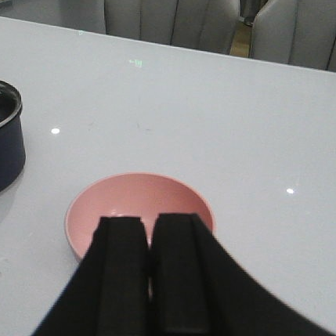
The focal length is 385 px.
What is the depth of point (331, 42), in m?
1.188
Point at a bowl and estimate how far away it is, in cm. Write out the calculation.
Location: (138, 203)
Opposite edges: (65, 224), (200, 195)
Apparent size = √((200 − 65)² + (224 − 195)²) = 138 px
Physical size ≈ 13.6 cm
Distance from the camera = focal length × physical size ÷ apparent size = 385 × 13.6 ÷ 138 = 37.9 cm
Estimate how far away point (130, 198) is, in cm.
40.7
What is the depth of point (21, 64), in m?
0.811
